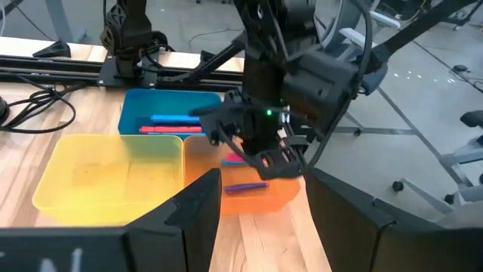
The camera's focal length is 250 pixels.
fingers to the orange tray at (257,201) forward along the tool axis:
24.1cm
Wrist image vertical direction from the tool axis for the orange tray at (257,201):
down
